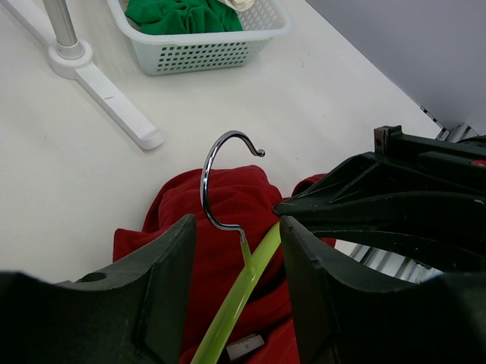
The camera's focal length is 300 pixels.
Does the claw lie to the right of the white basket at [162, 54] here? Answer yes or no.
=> Yes.
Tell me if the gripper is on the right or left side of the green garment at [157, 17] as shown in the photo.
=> Right.
